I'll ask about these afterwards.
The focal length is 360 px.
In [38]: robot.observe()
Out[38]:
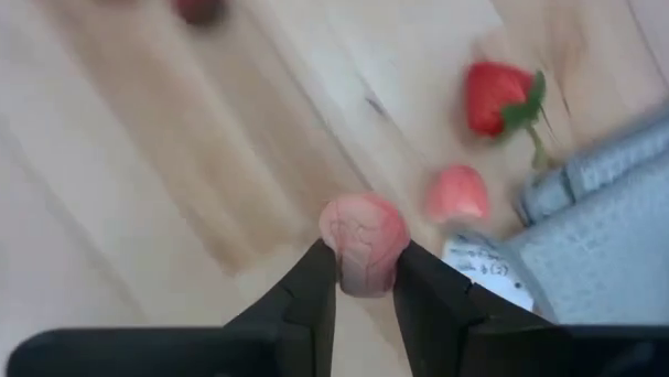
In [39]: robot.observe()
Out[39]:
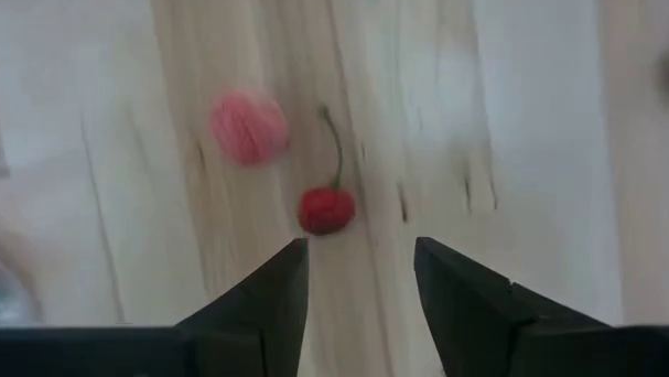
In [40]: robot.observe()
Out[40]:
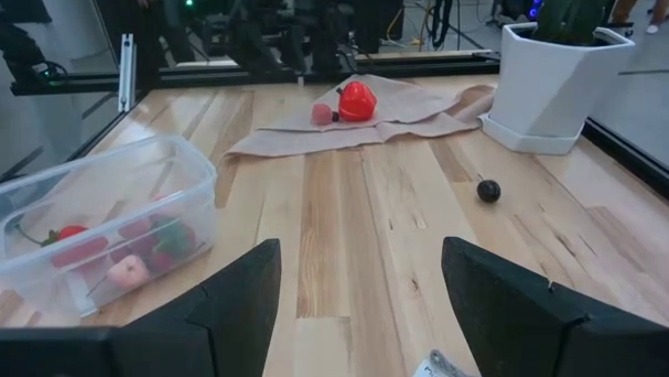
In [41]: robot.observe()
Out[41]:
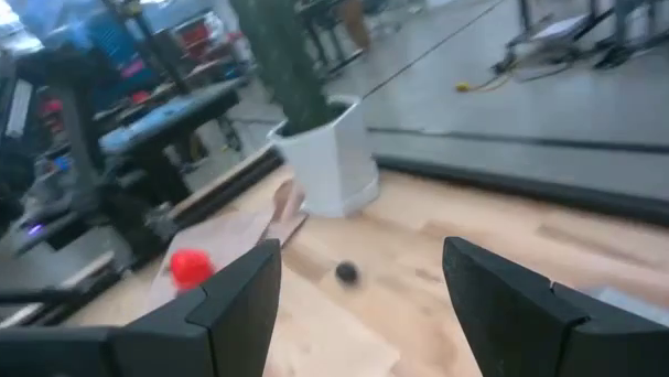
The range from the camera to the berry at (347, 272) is 40.9 centimetres.
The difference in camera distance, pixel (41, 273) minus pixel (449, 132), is -166.0 centimetres.
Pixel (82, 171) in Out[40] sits 33.0 centimetres from the camera.
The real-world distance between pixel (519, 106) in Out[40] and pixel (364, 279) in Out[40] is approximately 32.3 centimetres.
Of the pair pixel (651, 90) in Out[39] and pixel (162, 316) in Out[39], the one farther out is pixel (162, 316) in Out[39].
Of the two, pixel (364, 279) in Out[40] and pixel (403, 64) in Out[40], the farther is pixel (403, 64) in Out[40].
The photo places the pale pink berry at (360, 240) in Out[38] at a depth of 9.4 centimetres.
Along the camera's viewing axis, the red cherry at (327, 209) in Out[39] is 14.1 centimetres out.
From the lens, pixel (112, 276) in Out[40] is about 28.1 centimetres away.
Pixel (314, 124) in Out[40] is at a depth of 56.3 centimetres.
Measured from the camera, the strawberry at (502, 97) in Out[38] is 15.9 centimetres away.
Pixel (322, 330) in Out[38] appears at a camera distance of 7.1 centimetres.
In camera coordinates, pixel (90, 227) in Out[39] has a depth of 16.7 centimetres.
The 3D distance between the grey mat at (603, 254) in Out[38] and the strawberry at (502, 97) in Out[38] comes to 9.1 centimetres.
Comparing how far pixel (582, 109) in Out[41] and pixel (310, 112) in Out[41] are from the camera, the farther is pixel (582, 109) in Out[41].
